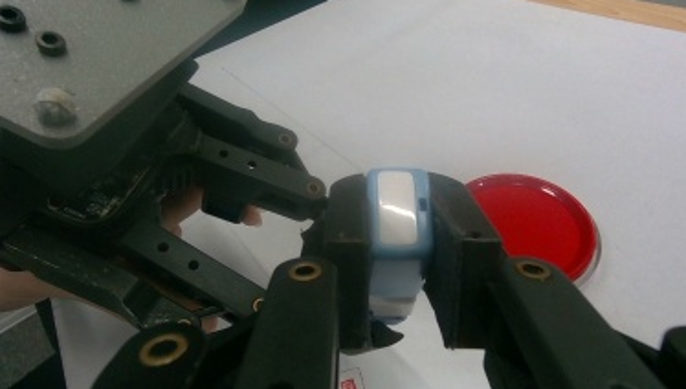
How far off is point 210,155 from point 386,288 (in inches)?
3.15

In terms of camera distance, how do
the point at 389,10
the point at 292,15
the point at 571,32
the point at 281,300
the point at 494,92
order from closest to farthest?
1. the point at 281,300
2. the point at 494,92
3. the point at 571,32
4. the point at 389,10
5. the point at 292,15

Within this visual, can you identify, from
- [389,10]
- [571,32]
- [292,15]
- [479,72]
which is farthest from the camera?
[292,15]

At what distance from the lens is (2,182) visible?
113 millimetres

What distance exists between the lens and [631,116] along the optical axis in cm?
26.6

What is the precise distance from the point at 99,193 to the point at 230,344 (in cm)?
8.3

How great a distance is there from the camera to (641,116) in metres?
0.26

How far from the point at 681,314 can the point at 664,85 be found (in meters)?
0.19

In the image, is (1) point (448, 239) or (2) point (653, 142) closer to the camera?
(1) point (448, 239)

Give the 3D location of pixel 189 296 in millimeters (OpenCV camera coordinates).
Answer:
(-47, 31, 124)

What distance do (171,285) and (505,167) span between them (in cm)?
20.9

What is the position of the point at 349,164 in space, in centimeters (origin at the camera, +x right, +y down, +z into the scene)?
(0.5, -2.2, 28.3)

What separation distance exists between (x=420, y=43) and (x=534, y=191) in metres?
0.23

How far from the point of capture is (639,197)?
219 mm

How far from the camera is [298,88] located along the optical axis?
36.9 cm

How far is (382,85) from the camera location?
34.9 centimetres

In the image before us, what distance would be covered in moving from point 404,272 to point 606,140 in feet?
0.77

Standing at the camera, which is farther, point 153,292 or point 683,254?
point 683,254

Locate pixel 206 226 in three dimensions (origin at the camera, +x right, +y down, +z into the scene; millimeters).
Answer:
(-89, 21, 265)

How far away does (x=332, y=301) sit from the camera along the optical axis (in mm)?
62

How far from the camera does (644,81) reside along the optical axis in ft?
0.95

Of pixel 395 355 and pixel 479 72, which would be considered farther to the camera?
pixel 479 72

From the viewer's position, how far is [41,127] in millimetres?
79
